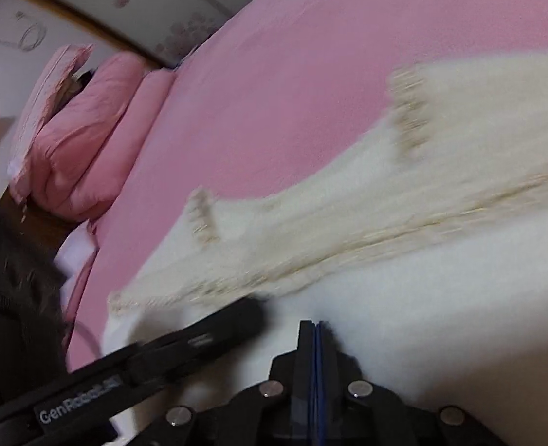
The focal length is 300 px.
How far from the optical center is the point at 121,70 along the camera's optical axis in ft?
3.191

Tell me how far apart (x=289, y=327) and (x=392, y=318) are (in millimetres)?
50

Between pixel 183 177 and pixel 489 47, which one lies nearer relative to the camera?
pixel 489 47

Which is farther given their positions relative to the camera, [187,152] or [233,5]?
[233,5]

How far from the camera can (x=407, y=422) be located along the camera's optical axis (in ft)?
0.185

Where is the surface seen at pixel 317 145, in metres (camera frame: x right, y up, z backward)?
(0.030, 0.056, -0.207)

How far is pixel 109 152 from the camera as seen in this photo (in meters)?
0.891

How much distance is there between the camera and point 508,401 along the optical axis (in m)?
0.059

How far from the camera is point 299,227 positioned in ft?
0.484

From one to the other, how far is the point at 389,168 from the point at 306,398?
10.2cm

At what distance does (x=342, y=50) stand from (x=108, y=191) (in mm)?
895

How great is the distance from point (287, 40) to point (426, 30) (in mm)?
253

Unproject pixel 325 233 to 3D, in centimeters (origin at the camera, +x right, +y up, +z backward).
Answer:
(2.3, -0.5, -13.4)

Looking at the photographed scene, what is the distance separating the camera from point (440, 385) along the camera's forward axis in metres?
0.079

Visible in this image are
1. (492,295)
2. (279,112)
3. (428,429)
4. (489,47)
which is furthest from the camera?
(279,112)

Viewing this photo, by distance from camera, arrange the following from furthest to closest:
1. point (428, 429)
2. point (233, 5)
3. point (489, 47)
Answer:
point (233, 5) → point (489, 47) → point (428, 429)

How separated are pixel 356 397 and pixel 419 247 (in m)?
0.062

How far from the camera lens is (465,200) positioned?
9.3 cm

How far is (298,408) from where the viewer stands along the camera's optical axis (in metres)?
0.070

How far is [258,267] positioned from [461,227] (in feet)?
0.330

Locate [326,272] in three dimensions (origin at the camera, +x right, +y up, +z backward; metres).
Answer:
(0.023, -0.022, -0.128)

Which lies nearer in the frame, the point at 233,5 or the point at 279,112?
the point at 279,112

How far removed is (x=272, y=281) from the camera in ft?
0.481
